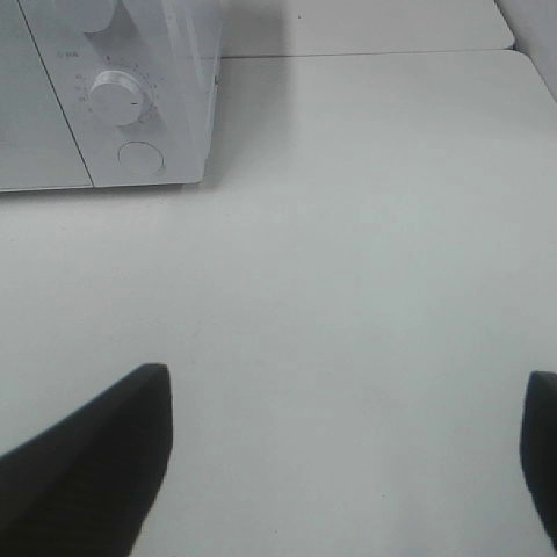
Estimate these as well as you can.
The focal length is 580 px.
What's the lateral misalignment of the microwave at (99, 94) relative to the jaws, in m?

Roughly 0.175 m to the left.

would 0.6 m of forward travel leave the gripper short of the microwave at (99, 94)
(Y/N)

N

In the camera's picture, would you move the gripper up or down to point at the microwave at (99, 94)?

Should be up.

